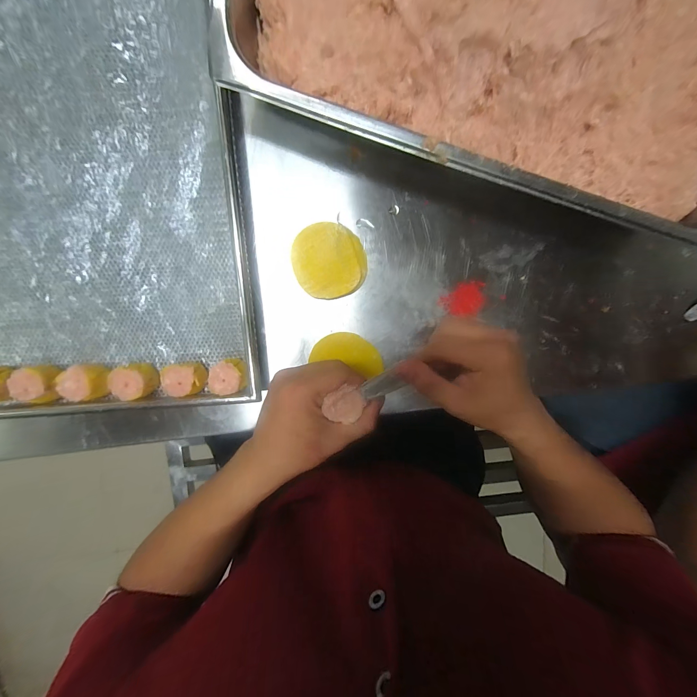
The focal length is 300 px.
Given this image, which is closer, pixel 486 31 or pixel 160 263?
pixel 486 31

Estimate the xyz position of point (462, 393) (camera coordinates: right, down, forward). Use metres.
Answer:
(0.093, 0.037, 0.249)

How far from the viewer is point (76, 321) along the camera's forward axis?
1.083ft

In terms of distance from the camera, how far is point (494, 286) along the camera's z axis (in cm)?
35.7

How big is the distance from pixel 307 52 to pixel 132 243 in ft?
0.817

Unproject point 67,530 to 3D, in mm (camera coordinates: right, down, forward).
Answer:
(-1336, 867, 1448)

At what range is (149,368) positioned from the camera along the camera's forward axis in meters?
0.328

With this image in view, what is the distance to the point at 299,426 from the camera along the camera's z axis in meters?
0.232

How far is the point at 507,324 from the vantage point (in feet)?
1.181

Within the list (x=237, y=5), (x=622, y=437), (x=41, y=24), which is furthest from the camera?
(x=622, y=437)

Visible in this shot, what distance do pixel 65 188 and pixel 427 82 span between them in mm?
374

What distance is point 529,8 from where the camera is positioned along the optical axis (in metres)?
0.262

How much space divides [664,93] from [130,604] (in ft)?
2.230

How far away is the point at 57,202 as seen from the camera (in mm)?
311

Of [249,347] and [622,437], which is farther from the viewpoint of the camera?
[622,437]

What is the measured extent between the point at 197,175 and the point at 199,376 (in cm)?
20.4

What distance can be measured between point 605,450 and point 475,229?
1.403 feet

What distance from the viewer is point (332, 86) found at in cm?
27.0

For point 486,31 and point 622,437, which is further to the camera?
point 622,437

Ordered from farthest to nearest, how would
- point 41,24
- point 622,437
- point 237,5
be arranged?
point 622,437
point 41,24
point 237,5

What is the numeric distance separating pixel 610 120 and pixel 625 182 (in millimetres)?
60

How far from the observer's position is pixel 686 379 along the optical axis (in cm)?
42.3

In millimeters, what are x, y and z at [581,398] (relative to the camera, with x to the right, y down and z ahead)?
(403, 86, 526)
